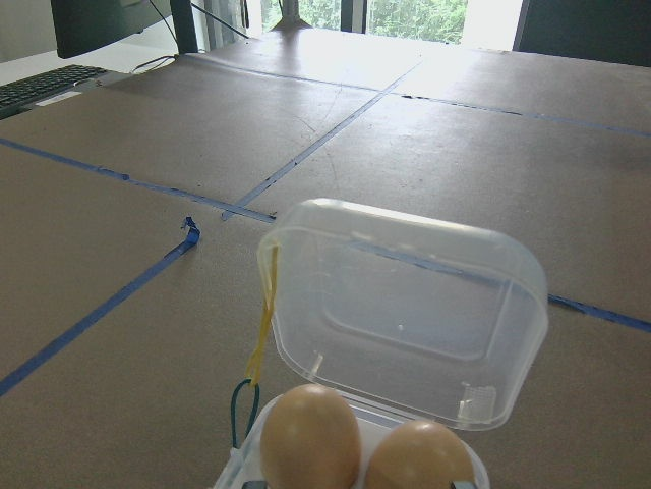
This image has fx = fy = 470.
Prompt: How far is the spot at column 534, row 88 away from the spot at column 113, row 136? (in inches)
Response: 25.6 inches

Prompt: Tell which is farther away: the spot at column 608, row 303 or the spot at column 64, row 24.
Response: the spot at column 64, row 24

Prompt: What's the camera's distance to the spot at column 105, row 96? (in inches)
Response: 28.3 inches

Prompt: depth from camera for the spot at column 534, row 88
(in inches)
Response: 30.8 inches

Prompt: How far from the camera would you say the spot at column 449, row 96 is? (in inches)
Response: 29.1 inches

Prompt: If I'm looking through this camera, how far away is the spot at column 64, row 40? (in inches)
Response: 28.9 inches

